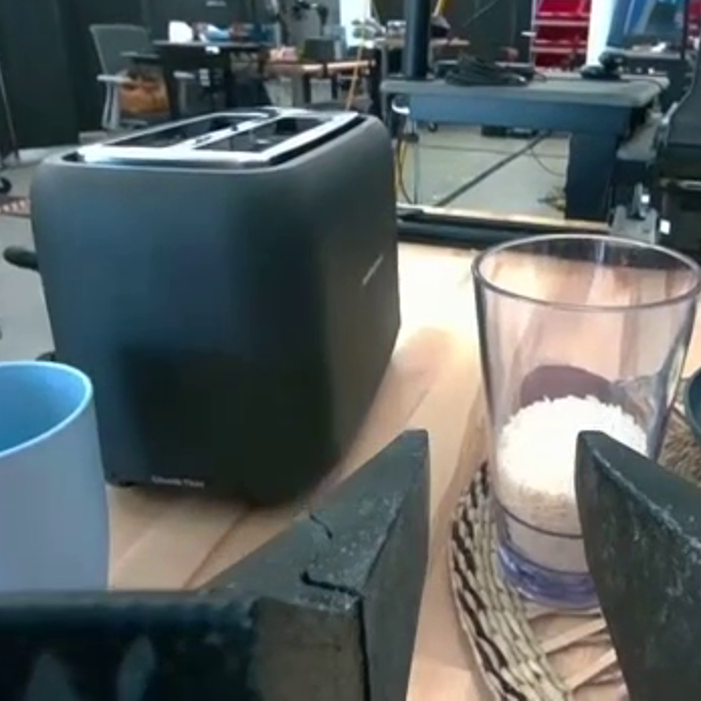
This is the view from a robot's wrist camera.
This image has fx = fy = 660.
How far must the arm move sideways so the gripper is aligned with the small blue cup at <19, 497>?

157 millimetres left

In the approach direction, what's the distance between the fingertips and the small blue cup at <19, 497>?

95 millimetres

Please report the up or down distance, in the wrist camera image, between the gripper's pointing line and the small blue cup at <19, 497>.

71 millimetres down

